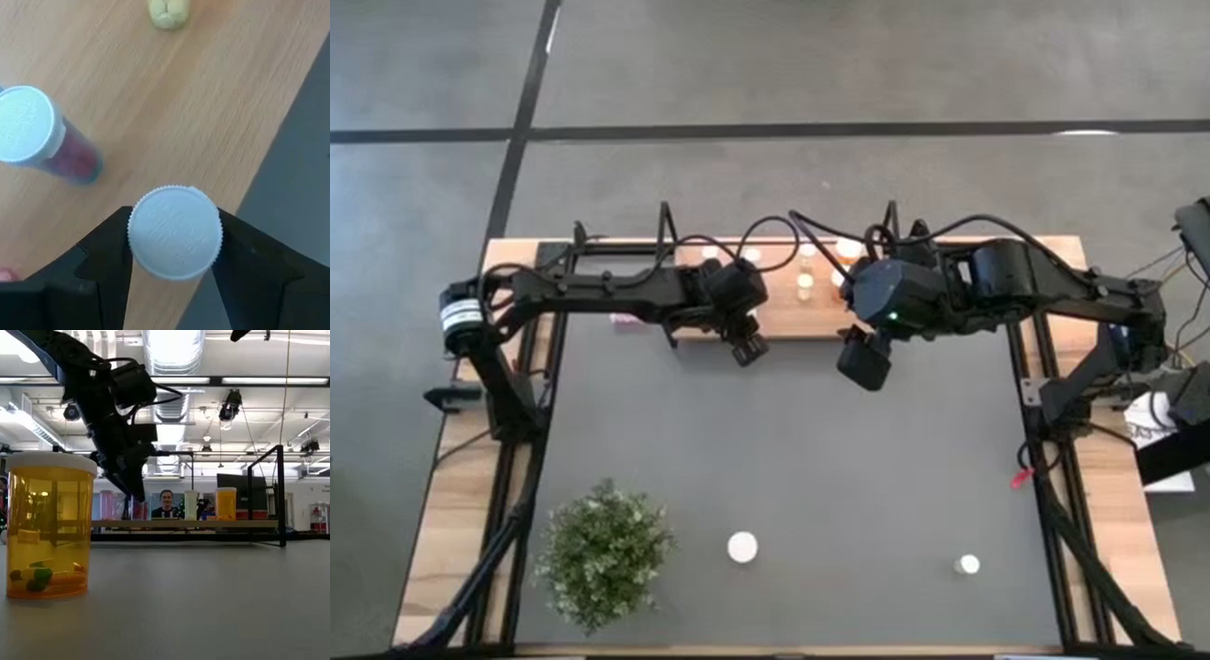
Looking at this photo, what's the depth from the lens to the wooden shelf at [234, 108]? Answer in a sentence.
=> It's about 15 cm away.
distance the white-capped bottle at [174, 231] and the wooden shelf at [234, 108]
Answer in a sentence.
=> I'd say 9 cm.
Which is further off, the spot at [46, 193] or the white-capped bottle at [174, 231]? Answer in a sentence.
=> The spot at [46, 193] is farther.
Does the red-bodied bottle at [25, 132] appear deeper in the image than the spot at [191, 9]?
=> no
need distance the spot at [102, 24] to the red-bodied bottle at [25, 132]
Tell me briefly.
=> approx 10 cm
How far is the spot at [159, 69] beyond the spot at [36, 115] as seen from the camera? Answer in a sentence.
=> I'd say 7 cm.
